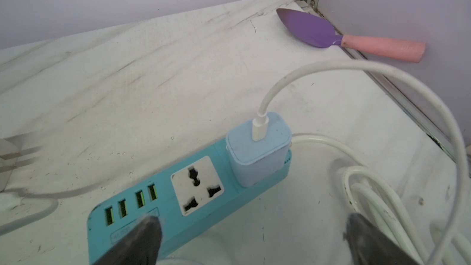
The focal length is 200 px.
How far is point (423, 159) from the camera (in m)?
0.203
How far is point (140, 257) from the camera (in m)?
0.081
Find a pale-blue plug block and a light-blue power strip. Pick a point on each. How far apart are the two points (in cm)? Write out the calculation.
Pale-blue plug block: pixel (257, 158), depth ≈ 13.2 cm
Light-blue power strip: pixel (151, 198), depth ≈ 15.8 cm
Offset in the image plane ≈ 8.9 cm
Depth offset = 15.8 - 13.2 = 2.6 cm
Total distance = √(offset in the image plane² + depth offset²) = √(8.9² + 2.6²) = 9.3 cm
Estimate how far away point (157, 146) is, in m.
0.213
